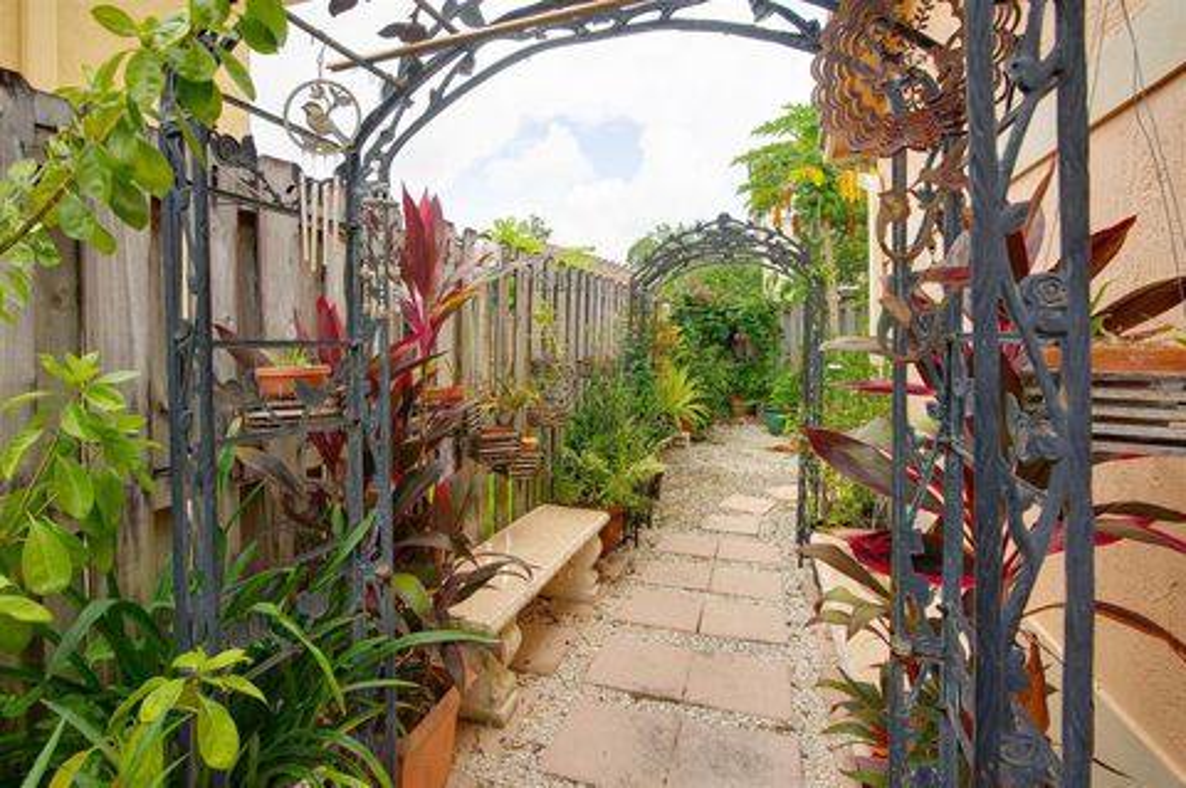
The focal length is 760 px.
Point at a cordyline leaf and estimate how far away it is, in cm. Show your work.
Pixel: (863, 463)
Edge pixels: (804, 428), (942, 510)
Span in the image = sqrt((942 - 804)^2 + (510 - 428)^2) = 161 px
Actual span ≈ 33.0 cm
Depth = focal length * actual span / span in the image = 760 * 33.0 / 161 = 155.8 cm
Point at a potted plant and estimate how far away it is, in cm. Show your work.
Pixel: (606, 455)
Edge pixels: (604, 552), (611, 379)
Span in the image = sqrt((611 - 604)^2 + (552 - 379)^2) = 173 px
Actual span ≈ 83.2 cm
Depth = focal length * actual span / span in the image = 760 * 83.2 / 173 = 365.5 cm
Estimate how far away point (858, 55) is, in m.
1.354
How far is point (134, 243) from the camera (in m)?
1.546
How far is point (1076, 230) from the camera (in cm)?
100.1
